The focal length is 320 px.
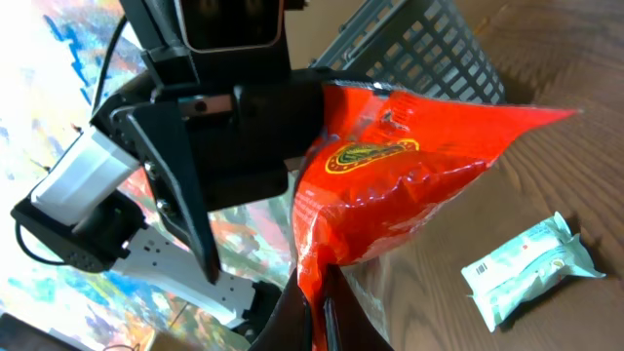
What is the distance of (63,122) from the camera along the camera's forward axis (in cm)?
98.2

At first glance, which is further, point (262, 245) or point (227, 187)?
point (262, 245)

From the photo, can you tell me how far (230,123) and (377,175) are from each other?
0.311 ft

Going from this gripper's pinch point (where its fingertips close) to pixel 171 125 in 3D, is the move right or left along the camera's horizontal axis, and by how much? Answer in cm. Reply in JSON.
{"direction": "left", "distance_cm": 5.6}

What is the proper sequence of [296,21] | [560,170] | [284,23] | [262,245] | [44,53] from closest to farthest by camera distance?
[284,23] < [560,170] < [296,21] < [44,53] < [262,245]

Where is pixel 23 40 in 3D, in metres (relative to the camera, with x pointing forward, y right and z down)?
(0.873, -0.793, -0.372)

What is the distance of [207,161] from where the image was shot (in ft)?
0.549

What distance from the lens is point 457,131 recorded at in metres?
0.099

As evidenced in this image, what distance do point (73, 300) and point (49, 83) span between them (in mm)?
1115

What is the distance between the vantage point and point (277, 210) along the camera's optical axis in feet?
3.764

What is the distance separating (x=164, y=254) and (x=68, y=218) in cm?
12.5

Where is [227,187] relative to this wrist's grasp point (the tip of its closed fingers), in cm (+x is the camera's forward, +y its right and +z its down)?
(7.8, -4.4, -2.7)

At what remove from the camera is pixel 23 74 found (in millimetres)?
914

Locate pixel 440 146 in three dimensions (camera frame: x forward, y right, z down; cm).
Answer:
(10.1, 4.2, -0.9)

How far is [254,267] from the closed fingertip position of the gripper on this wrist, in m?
1.245

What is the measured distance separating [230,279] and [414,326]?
0.903ft

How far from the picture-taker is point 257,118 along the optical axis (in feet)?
0.533

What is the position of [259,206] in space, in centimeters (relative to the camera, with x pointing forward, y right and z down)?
(114.0, -17.7, 11.6)

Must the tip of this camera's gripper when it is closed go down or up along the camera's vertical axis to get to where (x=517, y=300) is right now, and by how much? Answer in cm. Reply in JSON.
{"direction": "down", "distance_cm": 9.7}

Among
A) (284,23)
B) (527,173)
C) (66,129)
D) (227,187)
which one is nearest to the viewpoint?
(284,23)

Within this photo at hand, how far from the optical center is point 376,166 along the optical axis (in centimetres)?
10.3

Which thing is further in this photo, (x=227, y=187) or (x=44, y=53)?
(x=44, y=53)

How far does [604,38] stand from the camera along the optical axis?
1.546ft

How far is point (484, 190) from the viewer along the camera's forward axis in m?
0.479

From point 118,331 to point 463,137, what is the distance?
200.7 cm

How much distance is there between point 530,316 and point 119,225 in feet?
1.627

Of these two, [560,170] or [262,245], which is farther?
[262,245]
